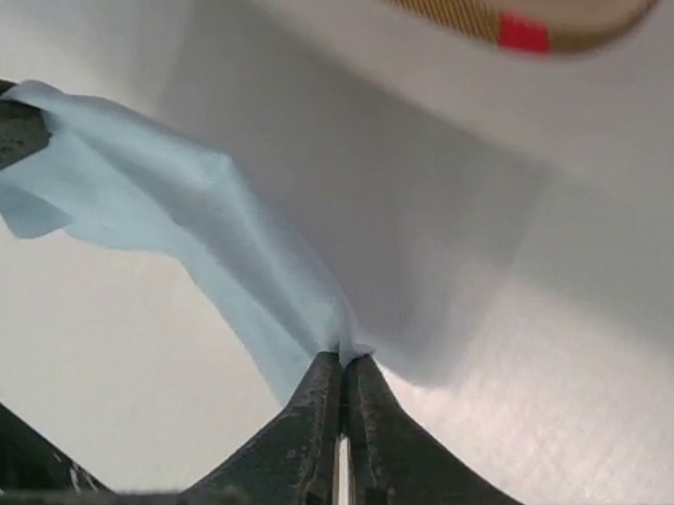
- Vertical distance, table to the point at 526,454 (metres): 0.00
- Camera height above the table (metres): 0.18
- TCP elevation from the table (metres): 0.05
